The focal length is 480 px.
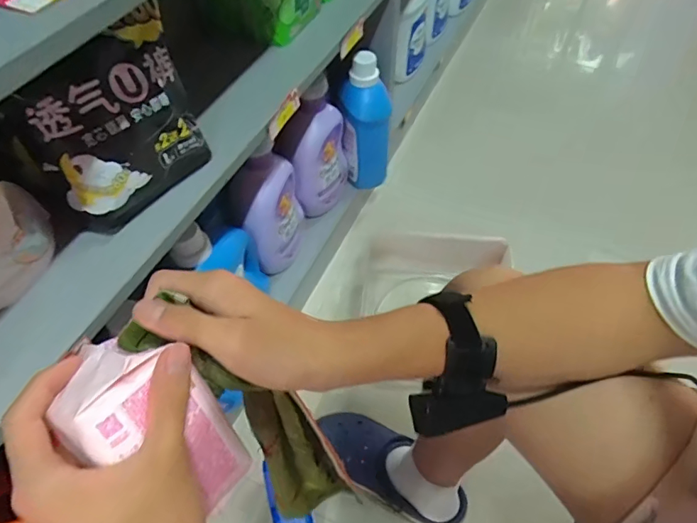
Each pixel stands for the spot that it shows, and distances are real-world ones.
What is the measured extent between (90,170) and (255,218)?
400mm

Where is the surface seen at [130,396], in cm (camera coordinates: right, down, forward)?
(-12.1, 7.5, 26.4)

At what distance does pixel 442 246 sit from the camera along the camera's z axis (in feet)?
3.36

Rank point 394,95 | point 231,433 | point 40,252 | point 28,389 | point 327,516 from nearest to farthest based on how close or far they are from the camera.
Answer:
point 28,389
point 231,433
point 40,252
point 327,516
point 394,95

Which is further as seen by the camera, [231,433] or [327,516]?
[327,516]

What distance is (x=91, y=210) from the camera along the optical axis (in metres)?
0.51

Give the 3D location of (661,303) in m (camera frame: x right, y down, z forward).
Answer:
(0.228, 0.031, 0.347)

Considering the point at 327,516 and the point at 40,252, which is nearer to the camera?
the point at 40,252

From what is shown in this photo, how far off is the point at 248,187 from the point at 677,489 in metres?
0.71

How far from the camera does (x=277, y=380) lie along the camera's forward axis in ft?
0.97

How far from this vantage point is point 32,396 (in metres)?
0.27

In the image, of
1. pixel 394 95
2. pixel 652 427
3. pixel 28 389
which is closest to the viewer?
pixel 28 389

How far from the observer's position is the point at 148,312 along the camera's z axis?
11.66 inches

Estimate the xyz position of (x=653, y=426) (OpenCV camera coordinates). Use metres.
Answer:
(0.249, 0.135, 0.389)

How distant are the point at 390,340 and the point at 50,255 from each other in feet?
1.30

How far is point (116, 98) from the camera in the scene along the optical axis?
475 mm

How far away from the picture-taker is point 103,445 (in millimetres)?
256

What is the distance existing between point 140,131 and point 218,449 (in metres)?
0.35

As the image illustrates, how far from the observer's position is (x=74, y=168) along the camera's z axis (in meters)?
0.47

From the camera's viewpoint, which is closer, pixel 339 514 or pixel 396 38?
pixel 339 514

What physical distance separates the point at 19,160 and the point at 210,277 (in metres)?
0.35

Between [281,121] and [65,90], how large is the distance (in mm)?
305

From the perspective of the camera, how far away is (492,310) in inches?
15.13
